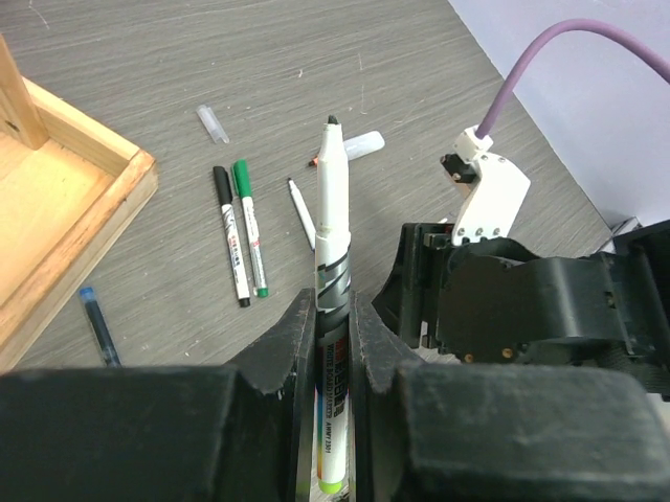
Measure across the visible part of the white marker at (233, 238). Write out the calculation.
Actual size ~ 13.8 cm
Edge pixels: (219, 167), (246, 305)
Size in pixels = sqrt((246 - 219)**2 + (305 - 167)**2) = 141 px
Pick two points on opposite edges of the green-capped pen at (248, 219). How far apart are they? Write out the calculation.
Actual size ~ 13.9 cm
Edge pixels: (238, 160), (263, 296)
Size in pixels = sqrt((263 - 238)**2 + (296 - 160)**2) = 138 px
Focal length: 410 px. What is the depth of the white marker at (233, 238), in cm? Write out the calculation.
Distance = focal length * actual size / size in pixels = 410 * 13.8 / 141 = 40.1 cm
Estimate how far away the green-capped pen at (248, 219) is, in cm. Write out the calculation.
Distance = focal length * actual size / size in pixels = 410 * 13.9 / 138 = 41.3 cm
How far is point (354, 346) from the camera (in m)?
0.094
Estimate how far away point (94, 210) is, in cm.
30.4
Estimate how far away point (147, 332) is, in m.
0.340
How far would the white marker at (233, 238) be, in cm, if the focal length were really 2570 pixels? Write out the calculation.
Distance = focal length * actual size / size in pixels = 2570 * 13.8 / 141 = 251.5 cm
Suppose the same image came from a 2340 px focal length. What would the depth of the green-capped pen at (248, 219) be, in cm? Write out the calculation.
Distance = focal length * actual size / size in pixels = 2340 * 13.9 / 138 = 235.7 cm
